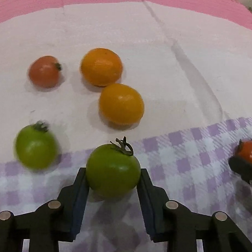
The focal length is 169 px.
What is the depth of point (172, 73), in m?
0.182
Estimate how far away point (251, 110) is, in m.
0.178
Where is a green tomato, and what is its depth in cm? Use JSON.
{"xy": [113, 171], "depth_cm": 9.8}
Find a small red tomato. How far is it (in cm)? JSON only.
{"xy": [44, 71], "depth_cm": 14.3}
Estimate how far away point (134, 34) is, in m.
0.201
